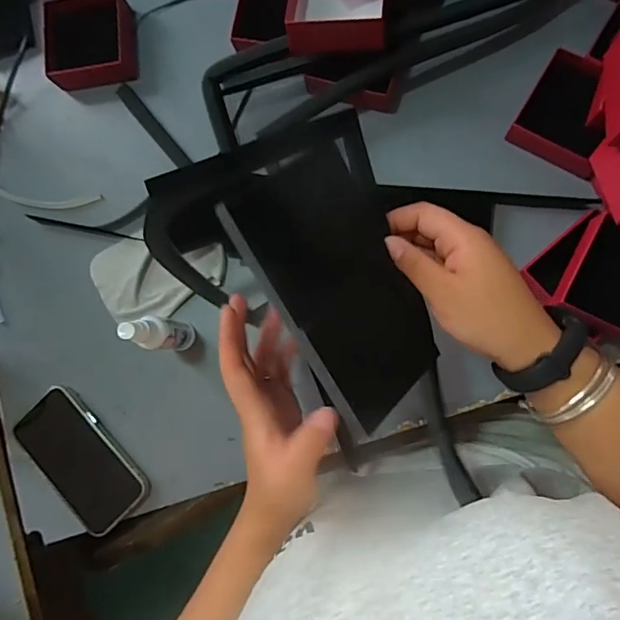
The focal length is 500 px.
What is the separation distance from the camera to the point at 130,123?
1.780 ft

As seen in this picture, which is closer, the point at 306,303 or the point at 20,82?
the point at 306,303

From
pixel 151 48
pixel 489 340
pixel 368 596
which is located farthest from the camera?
pixel 151 48

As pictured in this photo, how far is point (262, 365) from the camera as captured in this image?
0.371m

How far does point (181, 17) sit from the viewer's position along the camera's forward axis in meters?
0.556

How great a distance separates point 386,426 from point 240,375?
202 mm

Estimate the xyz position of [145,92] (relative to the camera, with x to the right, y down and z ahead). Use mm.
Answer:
(-183, -243, 547)

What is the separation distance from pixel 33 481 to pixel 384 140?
509 mm

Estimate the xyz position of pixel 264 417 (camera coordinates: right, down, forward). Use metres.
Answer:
(-0.030, 0.069, 0.323)

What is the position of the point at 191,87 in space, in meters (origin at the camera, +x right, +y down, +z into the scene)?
(-0.132, -0.249, 0.546)

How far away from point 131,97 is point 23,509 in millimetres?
458

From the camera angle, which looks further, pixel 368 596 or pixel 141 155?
pixel 141 155

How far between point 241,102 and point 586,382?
43.3 cm

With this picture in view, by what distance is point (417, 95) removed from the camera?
20.43 inches

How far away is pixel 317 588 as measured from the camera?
0.259 meters

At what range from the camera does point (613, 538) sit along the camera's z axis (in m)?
0.245

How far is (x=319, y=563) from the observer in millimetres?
276

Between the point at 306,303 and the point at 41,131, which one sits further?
the point at 41,131

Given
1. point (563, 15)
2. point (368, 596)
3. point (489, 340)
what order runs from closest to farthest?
point (368, 596) → point (489, 340) → point (563, 15)

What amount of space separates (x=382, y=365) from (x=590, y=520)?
142 millimetres

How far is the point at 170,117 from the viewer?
54.1 centimetres

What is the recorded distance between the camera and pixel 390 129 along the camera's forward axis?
50.9 centimetres
